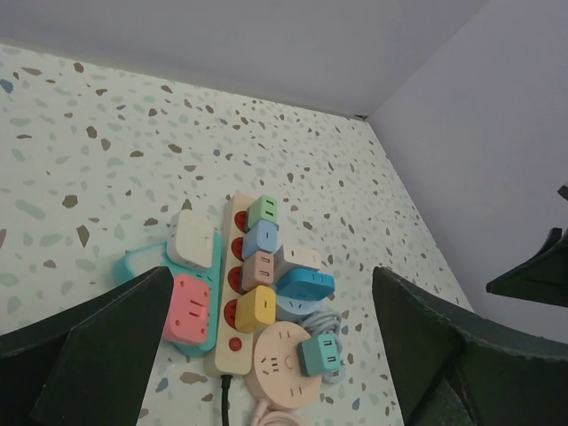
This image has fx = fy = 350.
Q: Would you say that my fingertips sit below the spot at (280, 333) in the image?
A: No.
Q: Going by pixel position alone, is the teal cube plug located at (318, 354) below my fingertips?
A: Yes.
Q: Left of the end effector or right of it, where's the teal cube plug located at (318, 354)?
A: right
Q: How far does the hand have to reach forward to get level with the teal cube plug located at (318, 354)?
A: Roughly 6.4 cm ahead of the tips.
